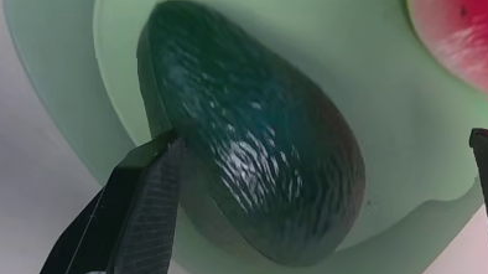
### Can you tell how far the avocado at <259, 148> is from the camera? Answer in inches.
5.1

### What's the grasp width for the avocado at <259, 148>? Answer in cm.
4.3

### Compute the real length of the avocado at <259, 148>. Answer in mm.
94

